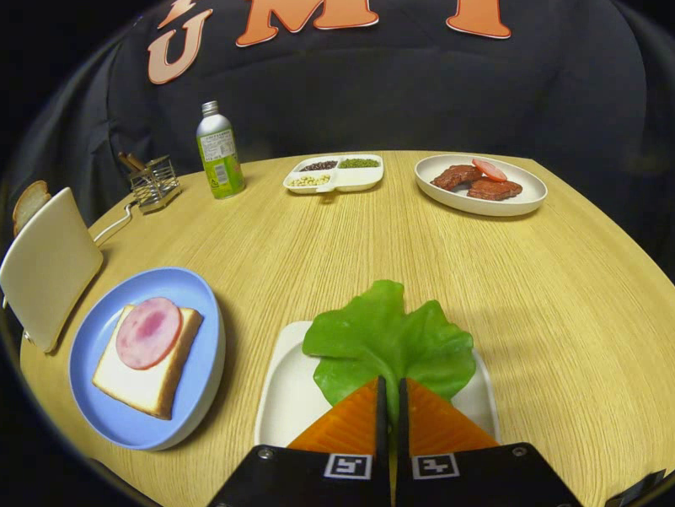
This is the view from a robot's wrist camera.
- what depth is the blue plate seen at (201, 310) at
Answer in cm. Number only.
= 21.2
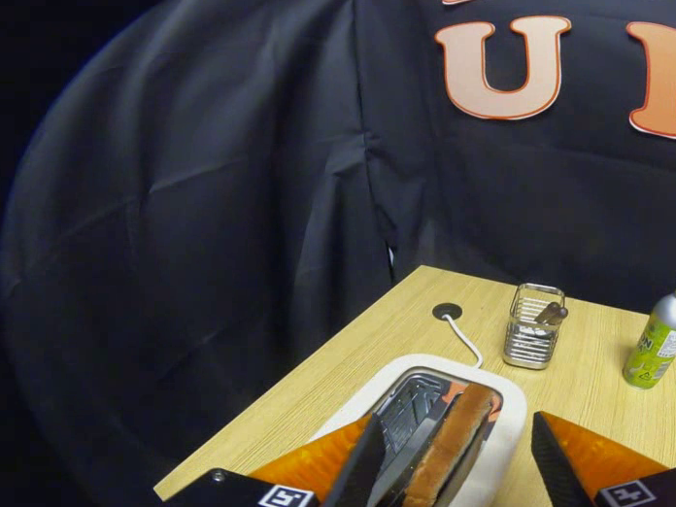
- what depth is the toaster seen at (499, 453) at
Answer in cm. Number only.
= 13.5
